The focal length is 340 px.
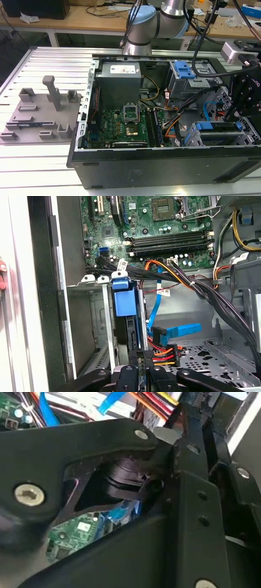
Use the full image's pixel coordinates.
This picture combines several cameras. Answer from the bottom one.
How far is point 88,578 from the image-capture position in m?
0.07

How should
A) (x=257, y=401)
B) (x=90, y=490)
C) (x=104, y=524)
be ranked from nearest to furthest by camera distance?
(x=90, y=490) < (x=257, y=401) < (x=104, y=524)

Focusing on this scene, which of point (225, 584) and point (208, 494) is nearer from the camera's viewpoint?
point (225, 584)

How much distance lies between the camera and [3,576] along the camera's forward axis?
7.0cm

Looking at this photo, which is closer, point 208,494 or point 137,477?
point 208,494

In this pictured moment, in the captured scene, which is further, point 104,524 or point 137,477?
point 104,524

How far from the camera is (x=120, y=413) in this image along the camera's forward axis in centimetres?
30.8

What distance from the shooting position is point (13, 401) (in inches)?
12.40

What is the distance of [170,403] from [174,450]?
52 millimetres

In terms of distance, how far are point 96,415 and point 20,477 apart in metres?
0.20

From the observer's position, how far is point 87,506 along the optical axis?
0.11 meters

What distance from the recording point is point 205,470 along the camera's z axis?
109 millimetres

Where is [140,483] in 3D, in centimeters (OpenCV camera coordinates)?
(0.4, -0.2, 11.7)

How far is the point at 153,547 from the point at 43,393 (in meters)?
0.12

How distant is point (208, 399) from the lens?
0.16 m

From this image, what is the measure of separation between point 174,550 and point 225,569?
0.037 feet

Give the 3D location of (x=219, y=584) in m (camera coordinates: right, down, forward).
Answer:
(0.018, 0.019, 0.067)

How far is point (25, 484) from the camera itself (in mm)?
75

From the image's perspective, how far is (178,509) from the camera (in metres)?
0.08

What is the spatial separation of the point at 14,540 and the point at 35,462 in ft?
0.06

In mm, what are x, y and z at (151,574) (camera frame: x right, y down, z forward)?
(5, 17, 73)

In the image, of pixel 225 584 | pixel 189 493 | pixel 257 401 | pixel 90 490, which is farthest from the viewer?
pixel 257 401
